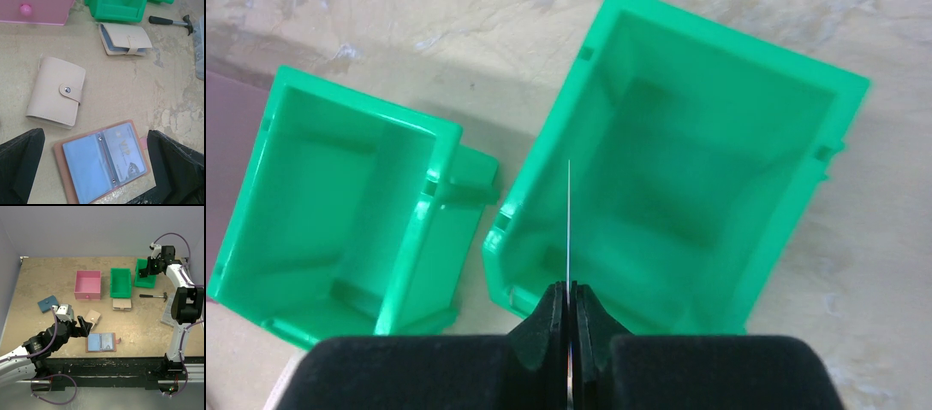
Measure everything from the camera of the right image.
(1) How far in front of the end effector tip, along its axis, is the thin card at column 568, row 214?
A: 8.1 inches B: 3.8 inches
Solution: B: 3.8 inches
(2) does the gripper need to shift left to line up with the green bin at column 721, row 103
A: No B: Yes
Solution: A: No
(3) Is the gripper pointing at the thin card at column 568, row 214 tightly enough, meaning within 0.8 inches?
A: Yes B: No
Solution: B: No
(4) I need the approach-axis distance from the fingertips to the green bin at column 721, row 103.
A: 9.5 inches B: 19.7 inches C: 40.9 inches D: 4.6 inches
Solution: D: 4.6 inches
